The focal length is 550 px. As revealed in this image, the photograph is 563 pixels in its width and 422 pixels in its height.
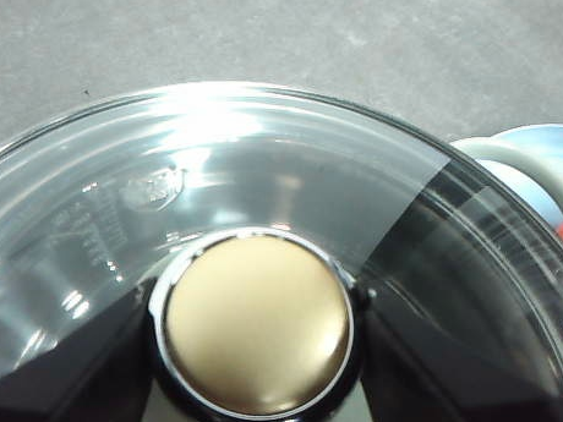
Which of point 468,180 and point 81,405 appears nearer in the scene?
point 81,405

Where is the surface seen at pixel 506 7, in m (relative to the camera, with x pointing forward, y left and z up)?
(0.476, -0.190, 0.173)

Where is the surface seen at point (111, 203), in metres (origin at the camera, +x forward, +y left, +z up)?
(0.216, 0.067, 0.003)

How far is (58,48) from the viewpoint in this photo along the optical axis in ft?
1.345

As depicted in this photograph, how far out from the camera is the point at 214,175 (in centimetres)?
22.2

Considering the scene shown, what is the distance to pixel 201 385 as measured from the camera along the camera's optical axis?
109mm

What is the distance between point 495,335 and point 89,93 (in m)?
0.313

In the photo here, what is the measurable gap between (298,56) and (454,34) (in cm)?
13.2

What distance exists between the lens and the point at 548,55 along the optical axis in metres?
0.450

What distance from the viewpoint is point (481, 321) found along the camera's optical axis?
0.195m

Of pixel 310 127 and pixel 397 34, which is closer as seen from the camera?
pixel 310 127

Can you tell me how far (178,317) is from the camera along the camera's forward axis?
11.5cm

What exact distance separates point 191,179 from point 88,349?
13.2cm

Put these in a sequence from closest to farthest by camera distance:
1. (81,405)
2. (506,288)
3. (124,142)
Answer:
(81,405) → (506,288) → (124,142)

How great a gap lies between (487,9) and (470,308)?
359 millimetres

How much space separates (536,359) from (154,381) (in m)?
0.125

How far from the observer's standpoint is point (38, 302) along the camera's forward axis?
0.673 feet

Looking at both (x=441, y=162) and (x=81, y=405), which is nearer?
(x=81, y=405)

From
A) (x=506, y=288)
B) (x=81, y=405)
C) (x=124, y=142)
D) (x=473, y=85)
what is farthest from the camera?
(x=473, y=85)

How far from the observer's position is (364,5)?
46.3 cm

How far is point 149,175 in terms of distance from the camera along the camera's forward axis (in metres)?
0.218

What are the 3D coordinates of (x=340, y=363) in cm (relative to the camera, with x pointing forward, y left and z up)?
(11.3, -1.2, -3.0)
